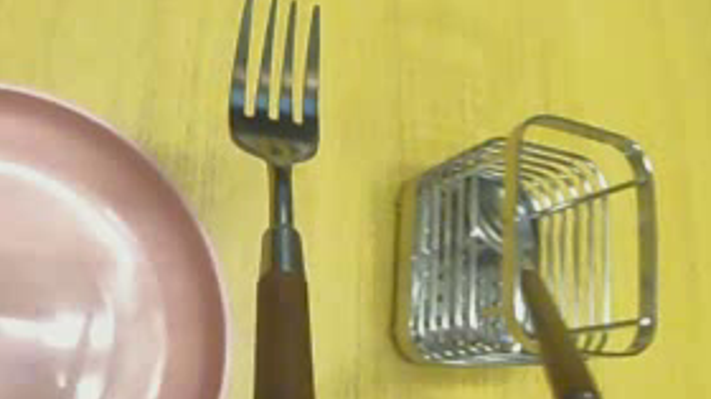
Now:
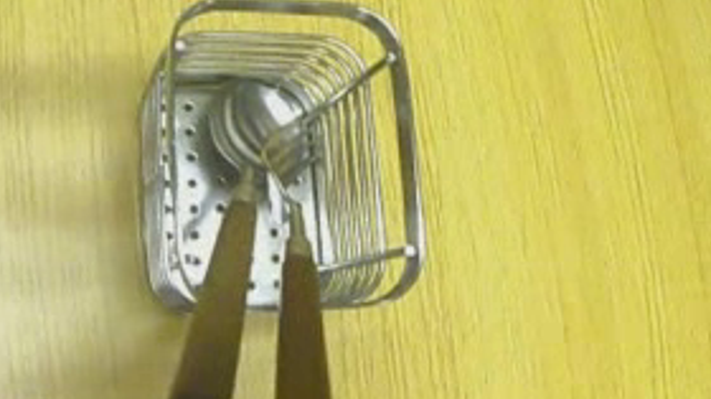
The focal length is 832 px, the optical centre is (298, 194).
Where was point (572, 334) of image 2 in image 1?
out of view
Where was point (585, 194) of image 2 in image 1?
[696, 305]
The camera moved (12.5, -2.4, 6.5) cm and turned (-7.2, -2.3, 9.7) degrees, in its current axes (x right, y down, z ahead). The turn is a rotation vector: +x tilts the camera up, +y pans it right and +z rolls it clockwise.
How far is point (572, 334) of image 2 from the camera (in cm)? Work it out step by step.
Same point in image 1: out of view, so can't triangulate
Depth by eye ≈ 37.4 cm
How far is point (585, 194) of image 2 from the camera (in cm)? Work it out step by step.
Same point in image 1: (696, 305)
Lens distortion: too large to triangulate
Depth by eye ≈ 39.3 cm
